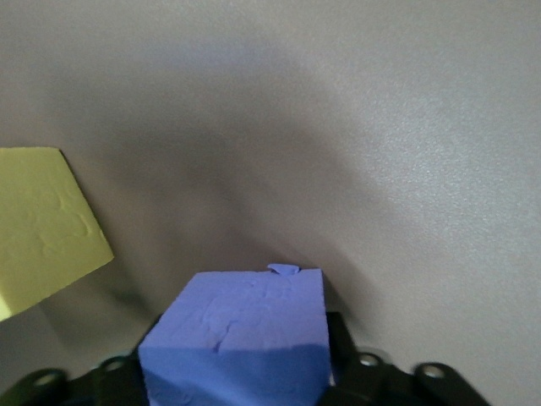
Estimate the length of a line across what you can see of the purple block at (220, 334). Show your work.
Actual size ≈ 5.9 cm
Edge pixels: (147, 334), (327, 334)
Size in pixels = 327 − 147 = 180 px
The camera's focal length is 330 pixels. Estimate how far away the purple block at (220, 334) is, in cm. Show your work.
Distance = focal length × actual size / size in pixels = 330 × 5.9 / 180 = 10.8 cm
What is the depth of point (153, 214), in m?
0.158
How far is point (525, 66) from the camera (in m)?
0.123
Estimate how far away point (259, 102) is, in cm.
14.0
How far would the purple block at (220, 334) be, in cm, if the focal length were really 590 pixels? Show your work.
Distance = focal length × actual size / size in pixels = 590 × 5.9 / 180 = 19.3 cm
